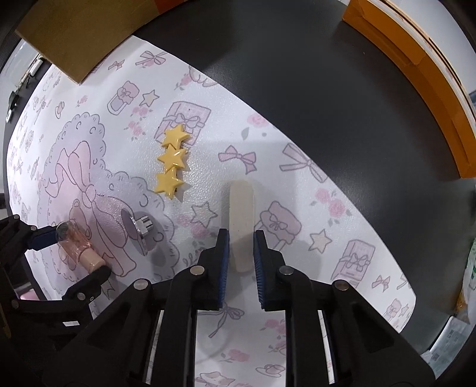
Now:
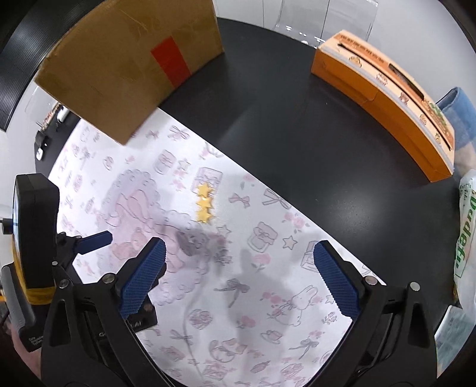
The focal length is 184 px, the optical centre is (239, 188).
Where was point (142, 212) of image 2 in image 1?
[82, 174]
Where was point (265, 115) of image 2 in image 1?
[285, 43]
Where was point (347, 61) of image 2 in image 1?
[392, 14]
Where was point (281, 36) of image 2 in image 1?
out of view
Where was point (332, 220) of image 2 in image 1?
[380, 207]
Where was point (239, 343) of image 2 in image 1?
[224, 376]
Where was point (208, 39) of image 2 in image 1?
out of view
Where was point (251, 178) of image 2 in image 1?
[262, 121]
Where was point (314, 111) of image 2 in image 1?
[351, 56]
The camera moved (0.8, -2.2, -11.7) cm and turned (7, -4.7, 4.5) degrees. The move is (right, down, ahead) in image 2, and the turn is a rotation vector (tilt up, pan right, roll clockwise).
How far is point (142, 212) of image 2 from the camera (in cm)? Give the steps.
Match in image 1: (82, 174)
Lens distortion: too large to triangulate
Depth by eye ≈ 26.6 cm
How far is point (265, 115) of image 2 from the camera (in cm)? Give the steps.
Match in image 1: (285, 43)
Lens distortion: too large to triangulate
Depth by eye ≈ 27.6 cm
